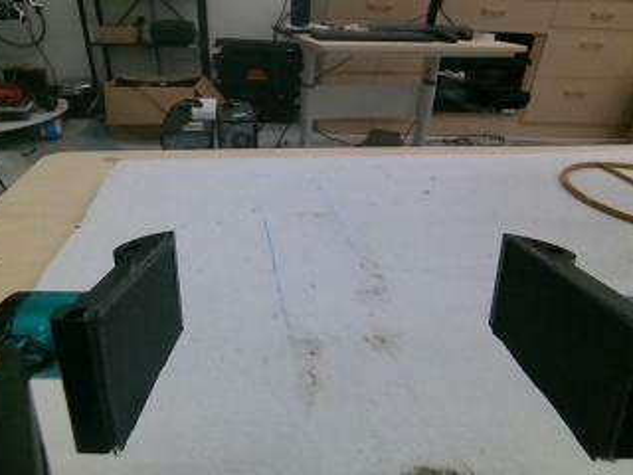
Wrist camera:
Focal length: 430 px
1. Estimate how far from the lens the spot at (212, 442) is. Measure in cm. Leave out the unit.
17
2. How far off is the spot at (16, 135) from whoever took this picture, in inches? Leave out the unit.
94
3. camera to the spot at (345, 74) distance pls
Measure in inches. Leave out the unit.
101
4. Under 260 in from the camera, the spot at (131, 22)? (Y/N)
Y.
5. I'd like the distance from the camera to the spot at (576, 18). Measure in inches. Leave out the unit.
101
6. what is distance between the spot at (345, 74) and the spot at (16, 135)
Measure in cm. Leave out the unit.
195
